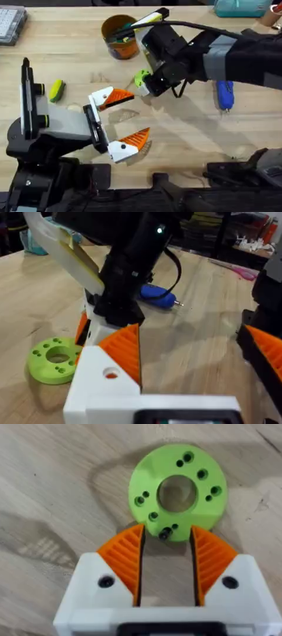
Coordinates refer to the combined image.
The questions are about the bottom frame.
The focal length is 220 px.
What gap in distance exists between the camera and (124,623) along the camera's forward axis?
11.1cm

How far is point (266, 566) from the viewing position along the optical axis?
0.216 meters

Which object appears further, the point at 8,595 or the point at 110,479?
the point at 8,595

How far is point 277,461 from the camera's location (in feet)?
0.623

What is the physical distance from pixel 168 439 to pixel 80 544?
0.455 feet

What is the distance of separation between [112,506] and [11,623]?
0.617ft

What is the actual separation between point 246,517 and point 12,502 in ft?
0.779

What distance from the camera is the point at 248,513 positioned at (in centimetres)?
20.5

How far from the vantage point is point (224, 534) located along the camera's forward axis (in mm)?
213

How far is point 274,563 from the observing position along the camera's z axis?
215 mm

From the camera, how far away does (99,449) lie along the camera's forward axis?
0.207 m

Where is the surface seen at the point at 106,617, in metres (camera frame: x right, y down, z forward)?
(-0.018, 0.046, 0.116)

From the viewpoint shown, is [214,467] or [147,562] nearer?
[214,467]

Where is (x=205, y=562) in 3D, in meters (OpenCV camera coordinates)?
(0.048, 0.024, 0.157)

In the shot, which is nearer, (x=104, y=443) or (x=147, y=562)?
(x=104, y=443)

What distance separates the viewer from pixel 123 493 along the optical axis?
0.215 meters

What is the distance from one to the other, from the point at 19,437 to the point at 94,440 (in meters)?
0.071

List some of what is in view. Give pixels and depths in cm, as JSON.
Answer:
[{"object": "small dark screw", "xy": [164, 534], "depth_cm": 20.8}]
